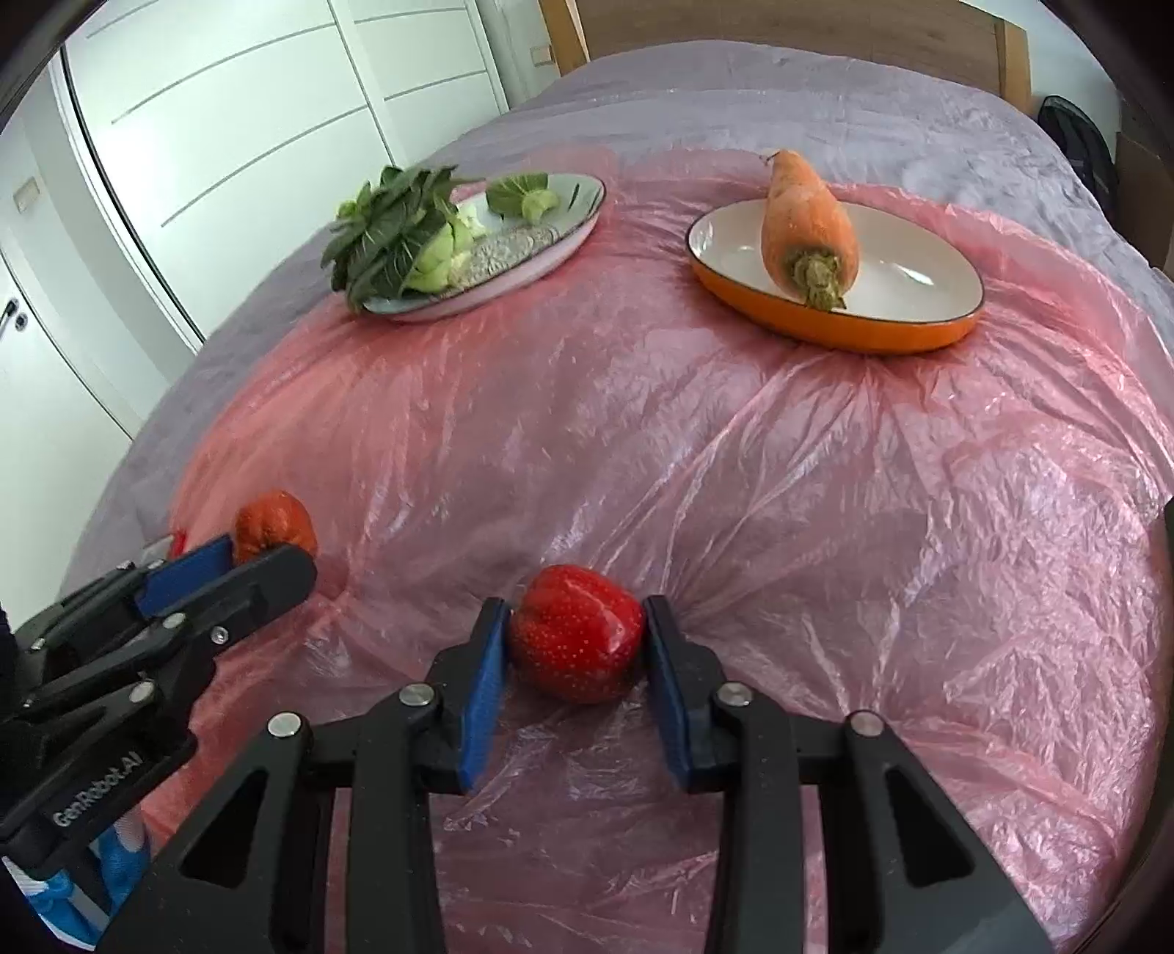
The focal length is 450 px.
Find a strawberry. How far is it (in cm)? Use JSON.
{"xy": [577, 643], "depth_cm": 9.9}
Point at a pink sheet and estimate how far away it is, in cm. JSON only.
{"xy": [734, 456], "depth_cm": 13.6}
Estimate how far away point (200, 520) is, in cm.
18.6
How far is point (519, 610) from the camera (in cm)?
11.0
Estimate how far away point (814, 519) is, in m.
0.112
